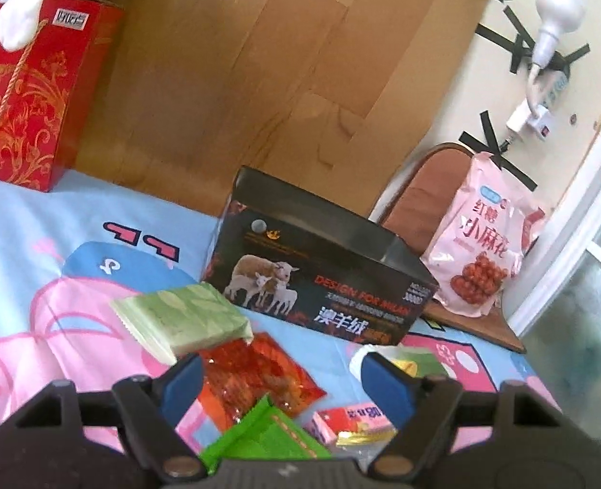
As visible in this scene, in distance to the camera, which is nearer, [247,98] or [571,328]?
[247,98]

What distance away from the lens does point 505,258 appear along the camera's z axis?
1.598 feet

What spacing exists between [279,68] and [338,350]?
0.318m

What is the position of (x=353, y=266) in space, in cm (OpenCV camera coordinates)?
(4.3, 1.7, 28.5)

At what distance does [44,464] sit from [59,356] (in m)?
0.148

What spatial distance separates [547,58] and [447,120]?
0.191m

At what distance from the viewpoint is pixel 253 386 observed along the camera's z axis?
206 millimetres

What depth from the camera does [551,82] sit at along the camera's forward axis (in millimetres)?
421

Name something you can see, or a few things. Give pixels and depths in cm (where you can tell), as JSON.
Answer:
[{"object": "bright green packet", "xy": [264, 436], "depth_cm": 17.0}, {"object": "brown cushion", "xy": [418, 196], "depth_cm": 51.9}, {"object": "open black box", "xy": [317, 278], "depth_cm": 28.5}, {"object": "red gift bag", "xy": [5, 90]}, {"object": "pale green packet", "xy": [183, 321], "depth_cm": 21.2}, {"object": "orange-red packet", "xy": [264, 378], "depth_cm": 21.8}]

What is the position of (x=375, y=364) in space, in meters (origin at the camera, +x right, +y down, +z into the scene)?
(0.028, 0.044, 0.125)

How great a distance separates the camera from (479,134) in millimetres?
501

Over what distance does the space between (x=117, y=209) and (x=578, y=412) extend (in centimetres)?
80.6

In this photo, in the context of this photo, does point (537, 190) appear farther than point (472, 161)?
Yes

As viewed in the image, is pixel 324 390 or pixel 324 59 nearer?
pixel 324 390

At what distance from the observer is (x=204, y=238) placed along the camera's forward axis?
0.366m

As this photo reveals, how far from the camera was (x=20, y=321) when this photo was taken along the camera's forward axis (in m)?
0.164

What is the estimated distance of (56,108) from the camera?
0.256 metres

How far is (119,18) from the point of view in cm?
28.5
